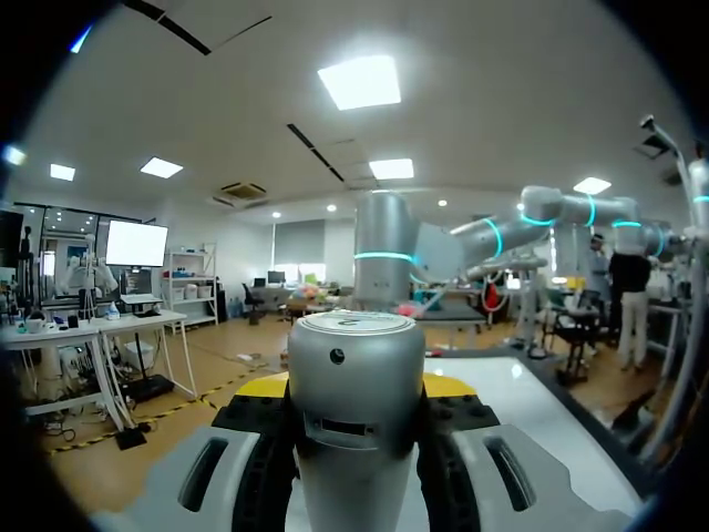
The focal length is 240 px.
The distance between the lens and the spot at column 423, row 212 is 5.09m.
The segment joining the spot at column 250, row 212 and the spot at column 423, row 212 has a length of 3.91m.
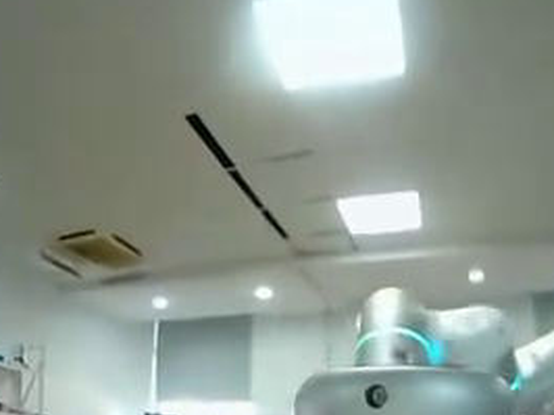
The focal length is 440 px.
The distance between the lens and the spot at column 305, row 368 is 5.04m.
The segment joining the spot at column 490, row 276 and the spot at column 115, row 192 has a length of 3.75m.
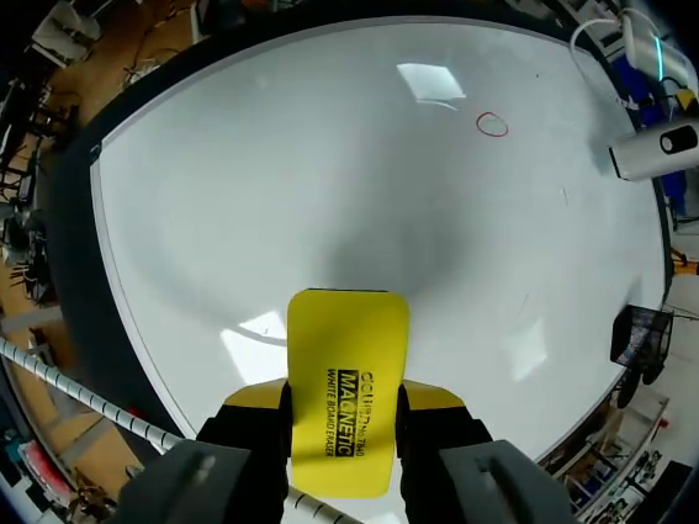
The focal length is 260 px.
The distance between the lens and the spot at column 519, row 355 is 0.20m.
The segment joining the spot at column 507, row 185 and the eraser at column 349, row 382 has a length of 0.21m.
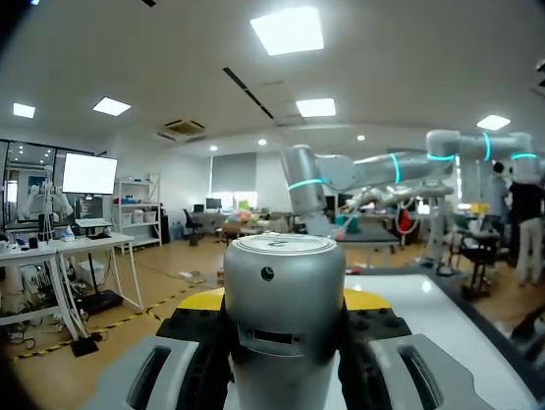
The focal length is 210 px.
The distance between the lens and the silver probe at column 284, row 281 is 0.07m.
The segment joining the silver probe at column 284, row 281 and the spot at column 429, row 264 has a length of 2.64m.
